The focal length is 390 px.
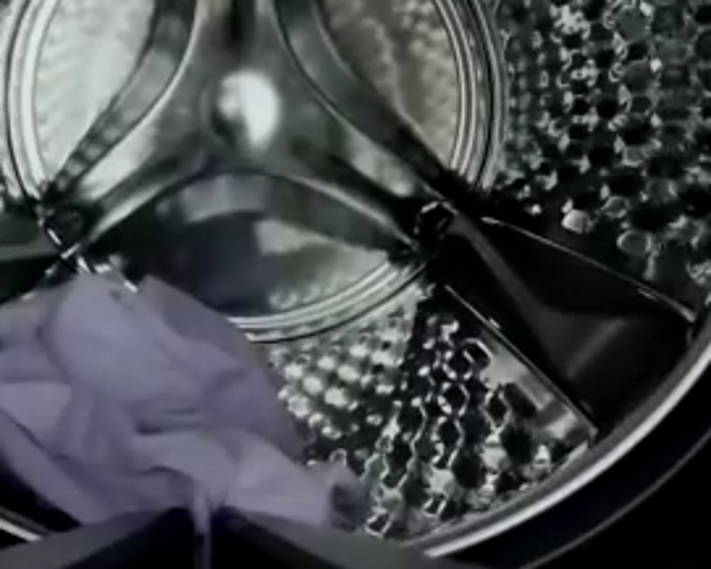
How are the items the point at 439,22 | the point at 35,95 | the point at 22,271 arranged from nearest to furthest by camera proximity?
1. the point at 22,271
2. the point at 35,95
3. the point at 439,22

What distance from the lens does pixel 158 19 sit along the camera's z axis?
14.37 inches

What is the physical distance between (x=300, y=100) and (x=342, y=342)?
0.280 meters

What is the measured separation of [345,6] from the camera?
0.414 metres

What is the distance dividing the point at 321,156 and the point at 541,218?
0.785 ft

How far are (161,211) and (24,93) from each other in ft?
0.702

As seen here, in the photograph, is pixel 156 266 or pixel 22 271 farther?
pixel 156 266

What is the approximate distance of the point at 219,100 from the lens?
415 mm

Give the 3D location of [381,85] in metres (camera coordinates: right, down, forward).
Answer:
(0.039, -0.228, 0.456)

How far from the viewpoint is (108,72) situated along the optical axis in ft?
1.173

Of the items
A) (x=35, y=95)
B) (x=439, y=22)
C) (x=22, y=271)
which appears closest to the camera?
(x=22, y=271)

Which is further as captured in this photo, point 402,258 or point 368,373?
point 402,258

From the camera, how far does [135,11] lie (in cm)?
35.0

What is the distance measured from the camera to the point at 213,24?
0.390m

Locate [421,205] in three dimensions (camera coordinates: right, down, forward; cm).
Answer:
(7.9, -9.2, 49.1)

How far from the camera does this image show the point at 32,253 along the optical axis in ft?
1.011

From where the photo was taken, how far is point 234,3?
0.387 metres

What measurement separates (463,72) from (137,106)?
37.1 centimetres

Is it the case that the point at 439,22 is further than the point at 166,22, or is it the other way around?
the point at 439,22

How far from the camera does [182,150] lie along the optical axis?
1.360 feet

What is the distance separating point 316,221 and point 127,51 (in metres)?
0.292

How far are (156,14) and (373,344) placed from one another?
439mm

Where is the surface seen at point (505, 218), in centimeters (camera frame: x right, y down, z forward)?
(16.0, -6.9, 44.3)
